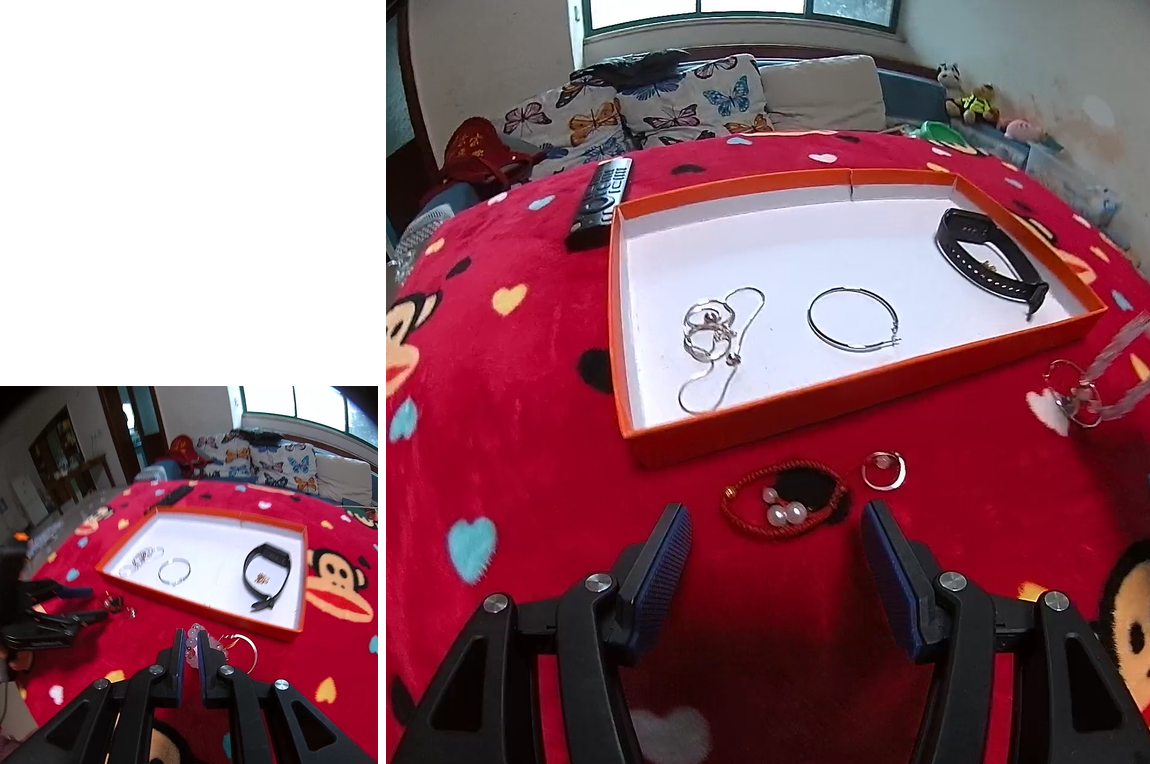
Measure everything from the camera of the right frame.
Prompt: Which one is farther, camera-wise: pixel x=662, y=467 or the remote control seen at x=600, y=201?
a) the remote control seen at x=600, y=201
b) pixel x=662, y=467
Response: a

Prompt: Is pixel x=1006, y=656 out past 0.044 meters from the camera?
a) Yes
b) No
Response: a

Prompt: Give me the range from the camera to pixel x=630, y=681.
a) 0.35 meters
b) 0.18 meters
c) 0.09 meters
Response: c

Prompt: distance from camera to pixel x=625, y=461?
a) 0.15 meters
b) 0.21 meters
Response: a

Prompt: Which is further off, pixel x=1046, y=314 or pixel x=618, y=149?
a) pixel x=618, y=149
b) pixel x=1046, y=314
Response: a

